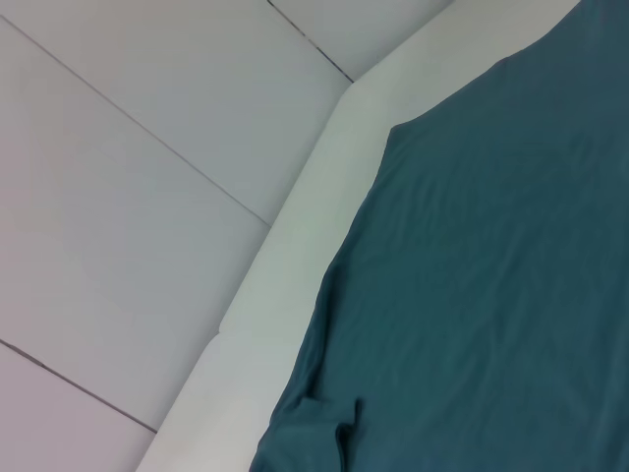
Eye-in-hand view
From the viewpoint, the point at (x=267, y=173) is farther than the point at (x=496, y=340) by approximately 67.5 centimetres.
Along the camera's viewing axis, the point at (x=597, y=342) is 32.0 centimetres out.
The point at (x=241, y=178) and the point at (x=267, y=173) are 5.6 centimetres apart.
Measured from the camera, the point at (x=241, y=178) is 102.3 centimetres away.
